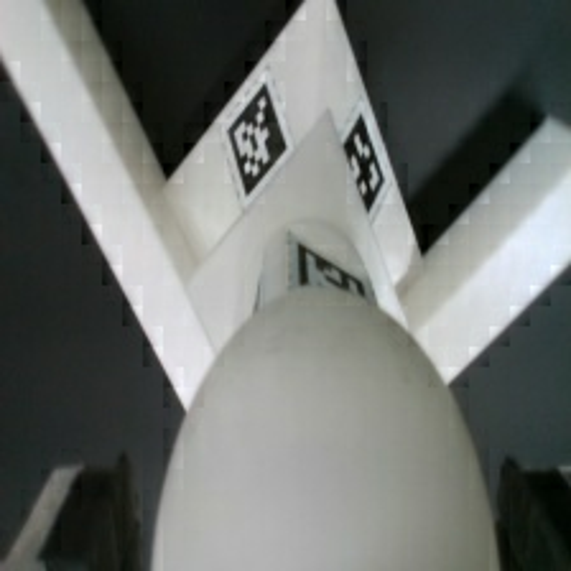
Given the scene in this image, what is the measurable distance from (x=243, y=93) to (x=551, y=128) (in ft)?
0.448

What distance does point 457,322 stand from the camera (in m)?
0.170

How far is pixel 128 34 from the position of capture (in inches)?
6.75

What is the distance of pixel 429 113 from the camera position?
18.2 cm

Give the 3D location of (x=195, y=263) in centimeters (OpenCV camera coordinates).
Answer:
(-4.3, -0.4, 18.2)

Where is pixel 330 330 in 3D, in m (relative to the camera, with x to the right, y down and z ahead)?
(0.006, 0.004, 0.062)

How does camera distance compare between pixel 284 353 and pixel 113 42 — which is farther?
pixel 113 42

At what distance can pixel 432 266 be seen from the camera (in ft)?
0.610

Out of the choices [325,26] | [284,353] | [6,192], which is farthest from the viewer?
[6,192]

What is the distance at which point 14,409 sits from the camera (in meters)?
0.208

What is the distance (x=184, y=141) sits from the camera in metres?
0.181

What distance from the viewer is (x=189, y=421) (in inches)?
2.62

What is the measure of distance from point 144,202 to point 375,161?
9.7cm

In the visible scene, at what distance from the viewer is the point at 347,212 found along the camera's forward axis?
0.406ft

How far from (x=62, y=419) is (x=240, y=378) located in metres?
0.188

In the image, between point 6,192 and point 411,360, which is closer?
point 411,360

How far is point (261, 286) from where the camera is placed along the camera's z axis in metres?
0.107

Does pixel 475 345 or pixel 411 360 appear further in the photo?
pixel 475 345

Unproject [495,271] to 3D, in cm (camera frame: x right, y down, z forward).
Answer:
(8.4, -0.2, 16.5)

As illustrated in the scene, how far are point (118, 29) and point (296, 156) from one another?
9.8 cm

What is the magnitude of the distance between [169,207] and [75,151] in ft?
0.127

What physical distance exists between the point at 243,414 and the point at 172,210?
0.436ft

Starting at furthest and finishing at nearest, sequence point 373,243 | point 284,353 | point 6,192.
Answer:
1. point 6,192
2. point 373,243
3. point 284,353
